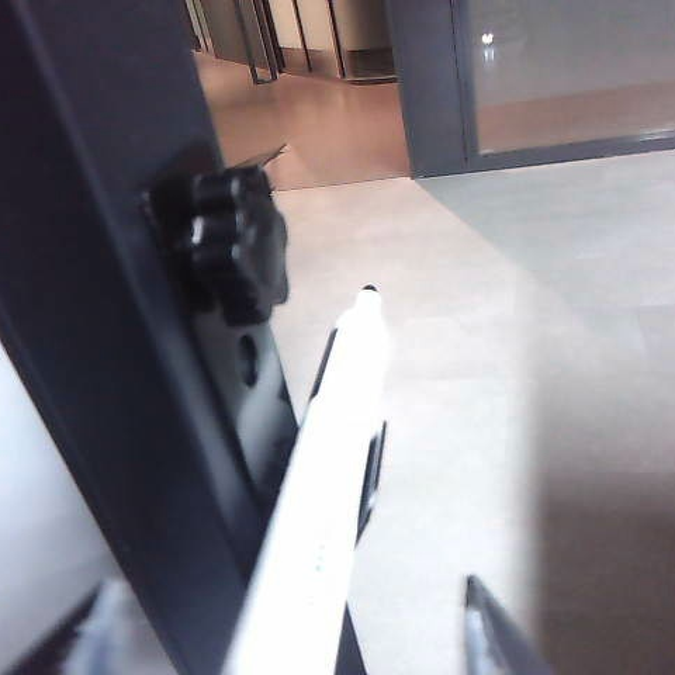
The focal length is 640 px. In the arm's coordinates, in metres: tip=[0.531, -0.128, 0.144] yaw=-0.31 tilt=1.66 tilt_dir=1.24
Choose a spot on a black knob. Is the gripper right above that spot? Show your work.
Black knob: at (236, 239)
Where the gripper would land: (295, 584)
Gap right in the picture ≈ 0.001 m
Gap up in the picture ≈ 0.012 m
Picture right, in the arm's axes = (cos(yaw), sin(yaw)) = (cos(-0.31), sin(-0.31)) = (0.952, -0.305)
Picture up, in the arm's axes = (-sin(yaw), cos(yaw)) = (0.305, 0.952)
Move = gap right · picture right + gap up · picture up = 0.001 · (0.952, -0.305) + 0.012 · (0.305, 0.952) = (0.005, 0.011) m
New position = tip + move = (0.531, -0.128) + (0.005, 0.011) = (0.536, -0.117) m
Distance to move = √(0.005² + 0.011²) = 0.012 m
Lined up (within 0.02 m)? 0.012 < 0.02, so yes
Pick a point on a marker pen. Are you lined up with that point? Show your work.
Marker pen: at (321, 492)
Where the gripper would land: (295, 584)
Gap right in the picture ≈ 0.005 m
Gap up in the picture ≈ 0.012 m
Picture right, in the arm's axes = (cos(yaw), sin(yaw)) = (cos(-0.31), sin(-0.31)) = (0.952, -0.305)
Picture up, in the arm's axes = (-sin(yaw), cos(yaw)) = (0.305, 0.952)
Move = gap right · picture right + gap up · picture up = 0.005 · (0.952, -0.305) + 0.012 · (0.305, 0.952) = (0.008, 0.010) m
New position = tip + move = (0.531, -0.128) + (0.008, 0.010) = (0.539, -0.118) m
Distance to move = √(0.008² + 0.010²) = 0.013 m
Lined up (within 0.02 m)? 0.013 < 0.02, so yes
